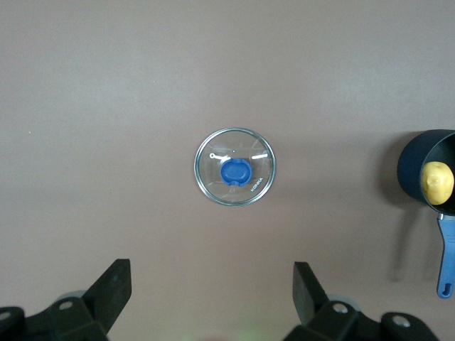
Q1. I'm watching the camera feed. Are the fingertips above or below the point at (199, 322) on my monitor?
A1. The fingertips appear above the point at (199, 322) in the shot.

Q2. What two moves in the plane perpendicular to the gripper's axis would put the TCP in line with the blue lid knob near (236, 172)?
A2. The gripper should go 22 mm right and 32 mm up.

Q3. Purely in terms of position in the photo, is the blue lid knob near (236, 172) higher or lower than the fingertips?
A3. The blue lid knob near (236, 172) is higher in the photo.

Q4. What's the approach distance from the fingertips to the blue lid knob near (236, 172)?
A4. Approx. 370 mm.

